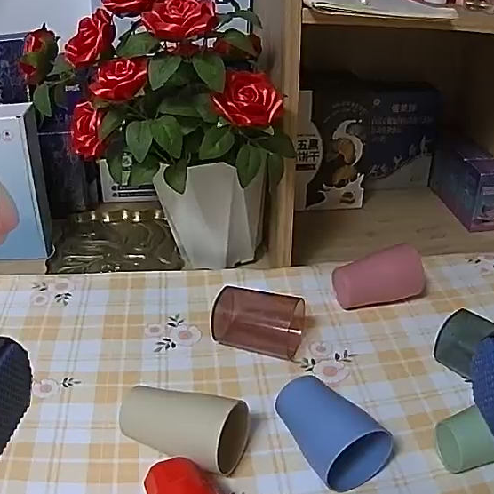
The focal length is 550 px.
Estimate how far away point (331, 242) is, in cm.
87.9
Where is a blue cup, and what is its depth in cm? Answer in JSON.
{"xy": [328, 426], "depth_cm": 42.7}
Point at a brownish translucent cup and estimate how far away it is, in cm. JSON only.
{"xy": [258, 322], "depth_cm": 58.2}
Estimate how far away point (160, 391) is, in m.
0.472
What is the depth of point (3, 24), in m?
0.935
